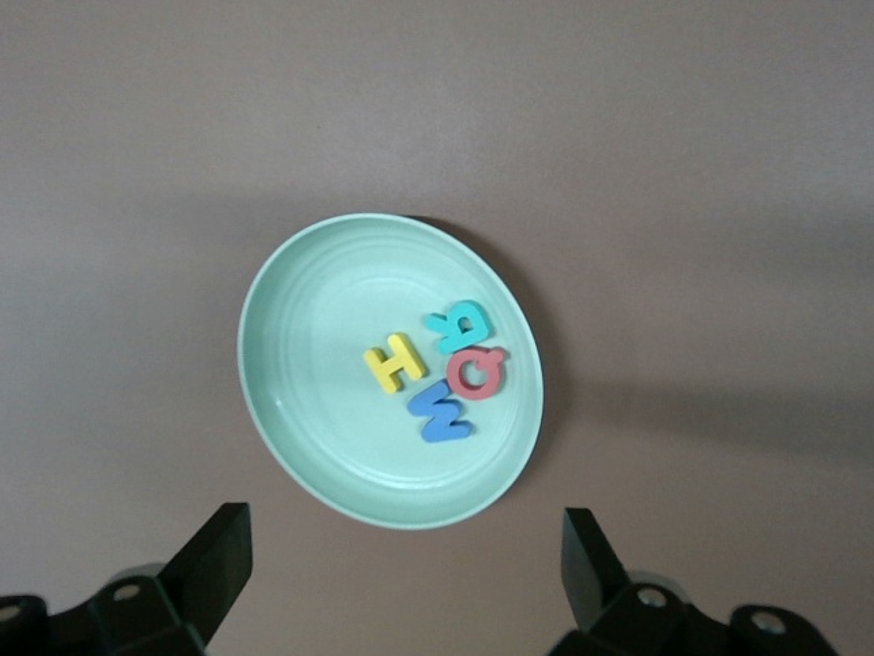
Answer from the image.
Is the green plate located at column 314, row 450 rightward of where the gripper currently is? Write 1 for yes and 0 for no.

0

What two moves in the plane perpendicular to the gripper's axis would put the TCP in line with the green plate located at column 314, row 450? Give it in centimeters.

7.7 centimeters to the left and 3.6 centimeters down

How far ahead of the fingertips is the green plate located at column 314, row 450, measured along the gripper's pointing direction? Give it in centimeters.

19.9 centimeters

